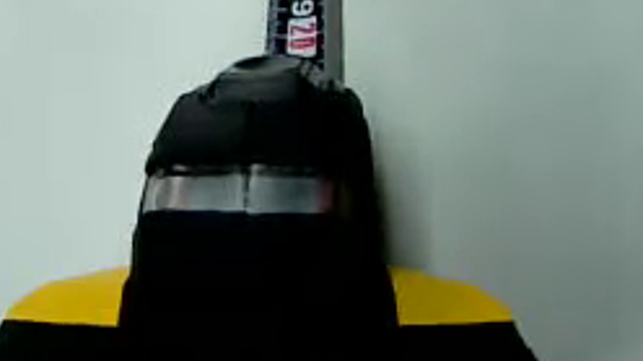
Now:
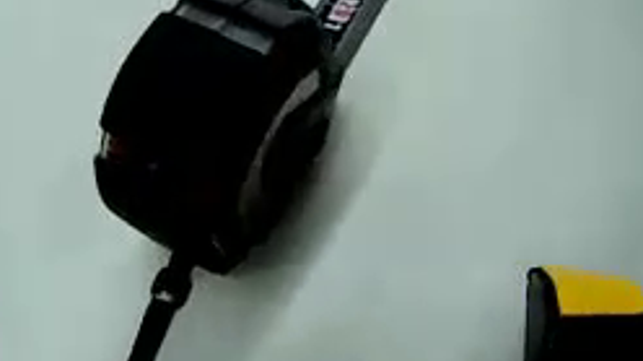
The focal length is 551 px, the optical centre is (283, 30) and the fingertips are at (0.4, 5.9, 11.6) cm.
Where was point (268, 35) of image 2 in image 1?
[306, 171]
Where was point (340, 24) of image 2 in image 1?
[312, 58]
